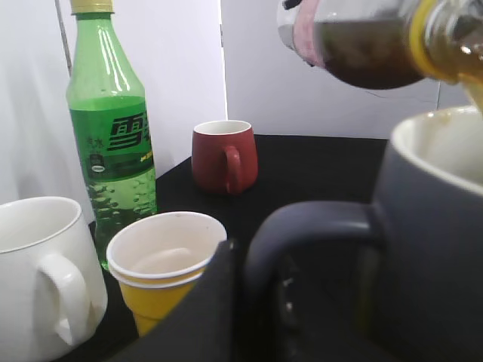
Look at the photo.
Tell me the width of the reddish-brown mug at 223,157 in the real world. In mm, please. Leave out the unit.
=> 87
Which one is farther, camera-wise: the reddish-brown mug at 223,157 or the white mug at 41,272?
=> reddish-brown mug
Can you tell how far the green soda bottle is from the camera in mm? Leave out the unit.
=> 294
